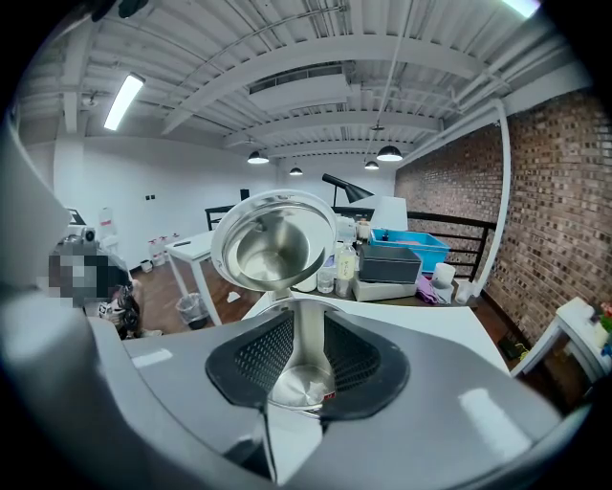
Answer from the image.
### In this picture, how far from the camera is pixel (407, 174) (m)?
Approx. 4.13 m.

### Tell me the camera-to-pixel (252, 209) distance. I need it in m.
Approx. 0.10 m.

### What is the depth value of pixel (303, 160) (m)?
Approx. 5.35 m.

